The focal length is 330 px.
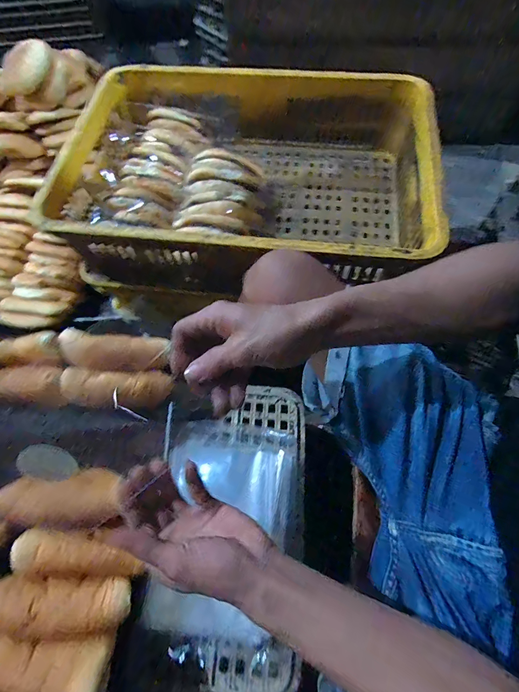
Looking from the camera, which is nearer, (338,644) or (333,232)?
(338,644)

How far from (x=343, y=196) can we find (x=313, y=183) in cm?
7.2

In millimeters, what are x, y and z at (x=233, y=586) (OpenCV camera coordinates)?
(-20, 184, 251)

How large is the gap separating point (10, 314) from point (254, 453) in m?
0.680

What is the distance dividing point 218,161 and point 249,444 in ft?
1.654

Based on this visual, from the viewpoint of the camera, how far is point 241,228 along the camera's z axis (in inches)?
21.84

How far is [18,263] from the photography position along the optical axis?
0.858 meters

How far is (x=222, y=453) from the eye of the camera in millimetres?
485

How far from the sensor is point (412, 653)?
0.788ft

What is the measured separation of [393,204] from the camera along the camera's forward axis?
64.7 centimetres

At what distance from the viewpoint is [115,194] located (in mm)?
594

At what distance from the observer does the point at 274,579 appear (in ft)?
0.855

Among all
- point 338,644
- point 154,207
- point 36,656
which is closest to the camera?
point 338,644

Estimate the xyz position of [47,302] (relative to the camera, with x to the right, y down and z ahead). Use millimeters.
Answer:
(-514, -105, 793)

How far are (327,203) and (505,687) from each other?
682 millimetres

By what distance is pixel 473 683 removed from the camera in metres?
0.226

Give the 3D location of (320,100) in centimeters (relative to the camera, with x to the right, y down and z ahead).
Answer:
(12.0, -48.6, 64.8)

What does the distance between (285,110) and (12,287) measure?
2.558 feet

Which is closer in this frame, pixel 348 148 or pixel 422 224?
pixel 422 224

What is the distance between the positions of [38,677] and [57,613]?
0.050 metres

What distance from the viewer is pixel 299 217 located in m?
0.650

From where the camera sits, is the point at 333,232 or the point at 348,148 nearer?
the point at 333,232

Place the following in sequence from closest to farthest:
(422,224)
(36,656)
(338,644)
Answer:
(338,644) → (36,656) → (422,224)
